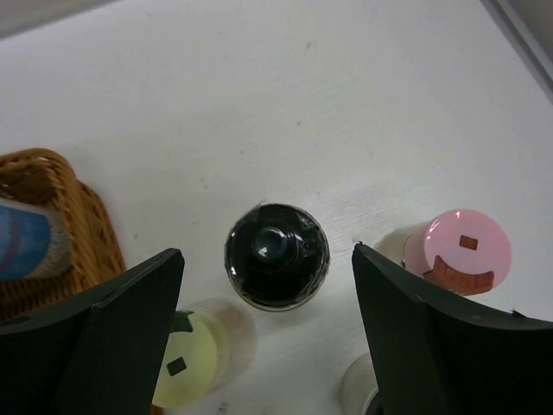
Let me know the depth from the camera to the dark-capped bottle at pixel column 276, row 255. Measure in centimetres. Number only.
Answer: 16.8
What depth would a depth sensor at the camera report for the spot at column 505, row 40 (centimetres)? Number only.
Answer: 34.0
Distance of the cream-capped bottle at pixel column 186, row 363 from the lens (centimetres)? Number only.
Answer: 17.2
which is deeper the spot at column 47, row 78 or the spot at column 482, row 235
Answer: spot at column 47, row 78
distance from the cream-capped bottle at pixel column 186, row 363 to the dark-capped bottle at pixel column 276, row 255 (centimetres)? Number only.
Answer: 7.3
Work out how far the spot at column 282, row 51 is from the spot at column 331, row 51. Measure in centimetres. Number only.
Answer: 5.0
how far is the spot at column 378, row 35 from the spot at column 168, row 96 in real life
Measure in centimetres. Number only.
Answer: 22.2
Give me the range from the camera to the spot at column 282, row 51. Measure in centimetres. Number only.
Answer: 34.7
